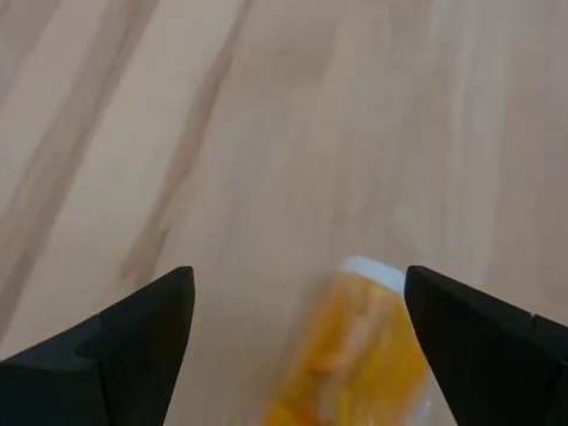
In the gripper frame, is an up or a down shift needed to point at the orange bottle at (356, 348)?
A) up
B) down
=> B)
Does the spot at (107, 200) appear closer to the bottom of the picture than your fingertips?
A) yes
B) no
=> B)
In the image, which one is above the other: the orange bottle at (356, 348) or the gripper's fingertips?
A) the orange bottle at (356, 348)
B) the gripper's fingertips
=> B)
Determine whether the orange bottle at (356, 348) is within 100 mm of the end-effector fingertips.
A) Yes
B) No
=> A)
